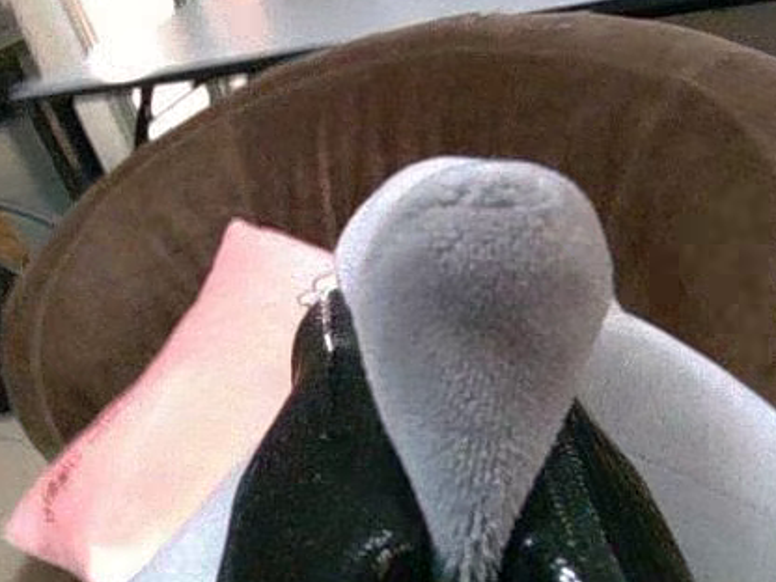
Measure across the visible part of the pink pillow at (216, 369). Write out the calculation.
Real span ~ 35.8 cm
Endpoints: (66, 568), (309, 247)
Span in the image = sqrt((309 - 66)**2 + (568 - 247)**2) = 403 px
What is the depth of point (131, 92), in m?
1.113
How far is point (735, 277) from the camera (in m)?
0.481
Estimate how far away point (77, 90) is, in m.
1.178
